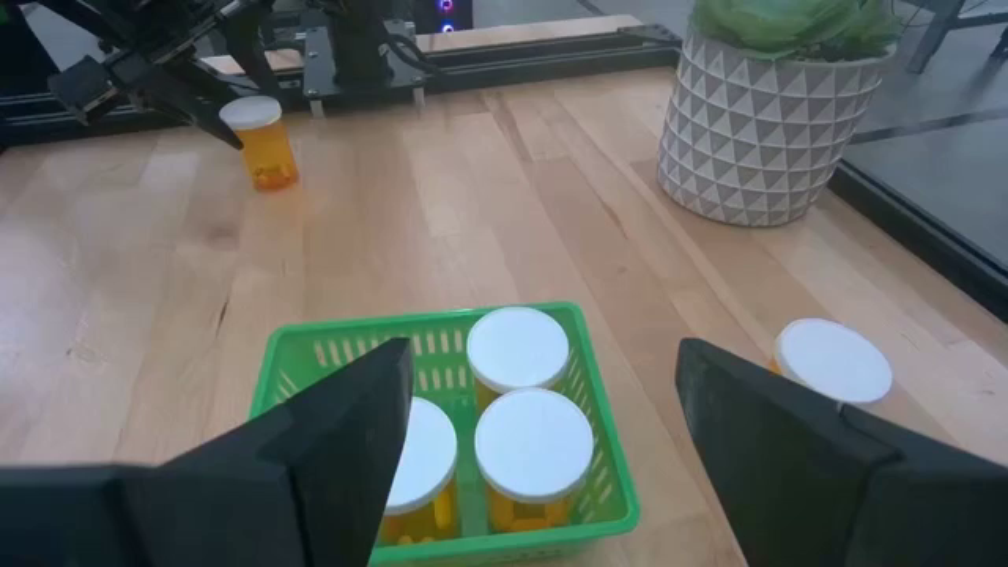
Q1. Would the part of the basket at <309, 348> be in the half of this photo touching the neighbouring image if the neighbour went on the left?
A1. Yes.

Q2. If an object at the centre and the basket at <309, 348> were listed from right to left, would the basket at <309, 348> be listed after or before the centre object?
A2. After.

Q3. A gripper sweeps horizontally across the image from the right edge to the left edge. Which does it pass first, the green leafy plant at <827, 30> or the white cap at <533, 430>?
A3. The green leafy plant.

Q4. Suppose a depth sensor's output is colored so far things are bright and near things are dark. Which of the white cap at <533, 430> or the green leafy plant at <827, 30> shows up darker?
A4. The white cap.

Q5. Does the white cap at <533, 430> fail to be farther from the lens than the green leafy plant at <827, 30>?
A5. Yes.

Q6. From the camera's viewpoint, would 'go left of the green leafy plant at <827, 30>' be a good hint for finding the white cap at <533, 430>?
A6. Yes.

